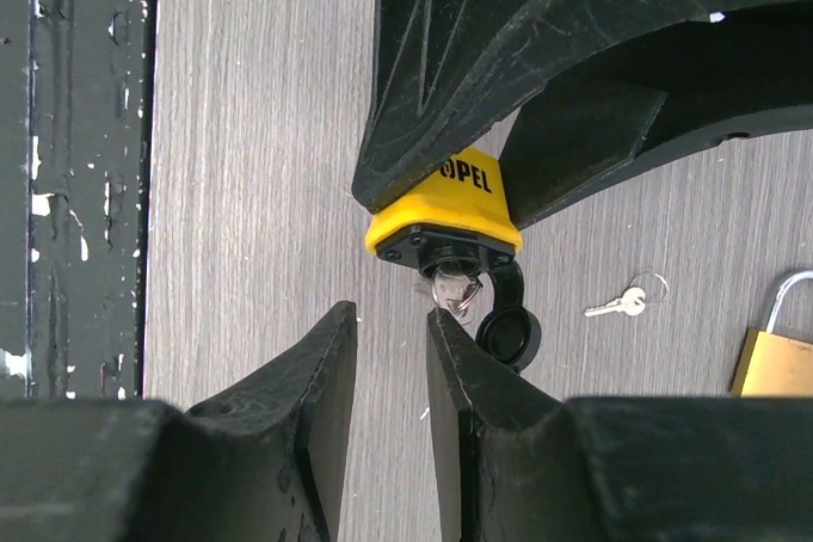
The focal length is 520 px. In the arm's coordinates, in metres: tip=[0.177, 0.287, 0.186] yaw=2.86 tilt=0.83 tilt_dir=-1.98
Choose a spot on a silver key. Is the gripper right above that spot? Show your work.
Silver key: pixel (627, 303)
Going straight down, the gripper lands at: (355, 267)
Offset right in the picture ≈ 0.182 m
Offset up in the picture ≈ -0.025 m
Picture right, in the arm's axes = (cos(yaw), sin(yaw)) = (cos(2.86), sin(2.86)) = (-0.961, 0.278)
Picture up, in the arm's axes = (-sin(yaw), cos(yaw)) = (-0.278, -0.961)
Move = offset right * picture right + offset up * picture up = 0.182 * (-0.961, 0.278) + (-0.025) * (-0.278, -0.961) = (-0.168, 0.075) m
Target = tip + move = (0.177, 0.287) + (-0.168, 0.075) = (0.009, 0.362) m
Length of the move = sqrt((-0.168)^2 + 0.075^2) = 0.184 m
Lined up (within 0.02 m)? 0.184 >= 0.02, so no
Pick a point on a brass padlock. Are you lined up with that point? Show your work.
Brass padlock: pixel (786, 365)
Going straight down, the gripper lands at: (355, 267)
Offset right in the picture ≈ 0.293 m
Offset up in the picture ≈ -0.068 m
Picture right, in the arm's axes = (cos(yaw), sin(yaw)) = (cos(2.86), sin(2.86)) = (-0.961, 0.278)
Picture up, in the arm's axes = (-sin(yaw), cos(yaw)) = (-0.278, -0.961)
Move = offset right * picture right + offset up * picture up = 0.293 * (-0.961, 0.278) + (-0.068) * (-0.278, -0.961) = (-0.263, 0.147) m
Target = tip + move = (0.177, 0.287) + (-0.263, 0.147) = (-0.086, 0.434) m
Length of the move = sqrt((-0.263)^2 + 0.147^2) = 0.301 m
Lined up (within 0.02 m)? 0.301 >= 0.02, so no
